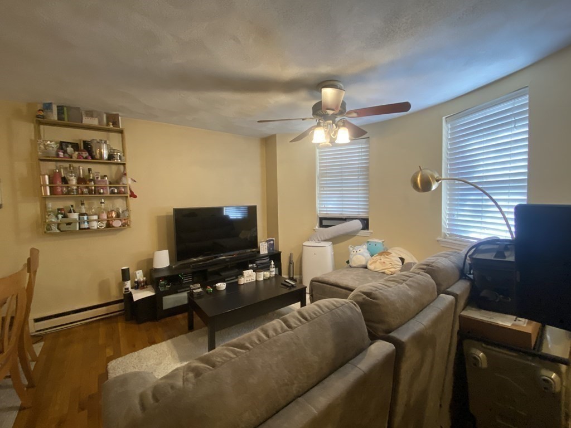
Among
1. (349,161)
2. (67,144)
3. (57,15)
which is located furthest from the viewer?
(349,161)

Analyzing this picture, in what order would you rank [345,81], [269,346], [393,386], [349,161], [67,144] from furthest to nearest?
[349,161] > [67,144] > [345,81] > [393,386] > [269,346]

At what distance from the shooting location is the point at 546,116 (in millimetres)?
1886

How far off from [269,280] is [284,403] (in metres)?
2.19

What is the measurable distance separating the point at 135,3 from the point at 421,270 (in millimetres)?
2146

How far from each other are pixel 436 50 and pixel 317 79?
88 cm

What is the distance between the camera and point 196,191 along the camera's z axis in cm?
355

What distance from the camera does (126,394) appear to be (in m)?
0.77

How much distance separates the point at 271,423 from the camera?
654 mm

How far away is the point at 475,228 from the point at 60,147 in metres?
4.34

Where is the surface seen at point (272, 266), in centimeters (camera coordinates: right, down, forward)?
(-17, 66, 318)

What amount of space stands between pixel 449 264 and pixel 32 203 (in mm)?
3773

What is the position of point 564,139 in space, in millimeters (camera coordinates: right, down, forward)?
(1982, -534, 1794)

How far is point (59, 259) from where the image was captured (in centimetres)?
270

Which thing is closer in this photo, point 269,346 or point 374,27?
point 269,346

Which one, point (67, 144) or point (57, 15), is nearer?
point (57, 15)

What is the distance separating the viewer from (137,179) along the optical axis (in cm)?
309

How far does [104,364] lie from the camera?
6.95ft

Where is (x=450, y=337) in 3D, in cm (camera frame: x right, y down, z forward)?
(92, 69, 140)

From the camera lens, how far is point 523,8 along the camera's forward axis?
1373 mm

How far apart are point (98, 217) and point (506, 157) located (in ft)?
13.4

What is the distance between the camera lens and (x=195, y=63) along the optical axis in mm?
1839
